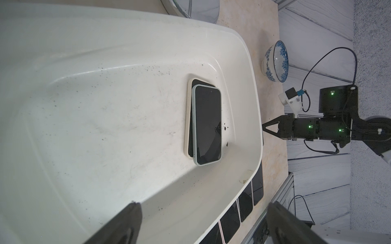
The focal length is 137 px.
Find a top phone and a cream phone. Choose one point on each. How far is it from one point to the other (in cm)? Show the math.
Top phone: pixel (207, 124), depth: about 27.8 cm
Cream phone: pixel (189, 118), depth: about 26.3 cm
Gap in the image plane: about 3.7 cm
Depth gap = 27.8 - 26.3 = 1.5 cm
Straight-line distance = sqrt(gap in the image plane^2 + depth gap^2) = sqrt(3.7^2 + 1.5^2) = 4.0 cm
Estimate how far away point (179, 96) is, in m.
0.260
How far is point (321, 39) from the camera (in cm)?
52.1
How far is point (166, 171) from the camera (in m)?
0.247
